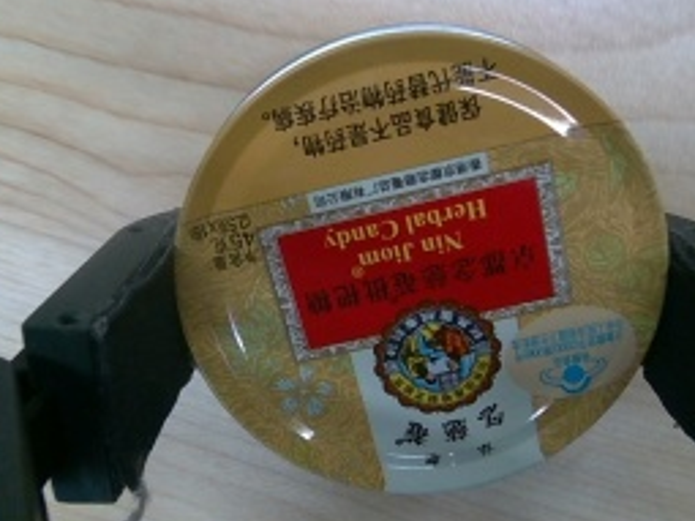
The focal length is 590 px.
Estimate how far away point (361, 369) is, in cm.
8.1
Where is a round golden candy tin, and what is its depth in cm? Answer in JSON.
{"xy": [423, 233], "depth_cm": 7.6}
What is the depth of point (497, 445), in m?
0.084
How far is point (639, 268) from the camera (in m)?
0.078
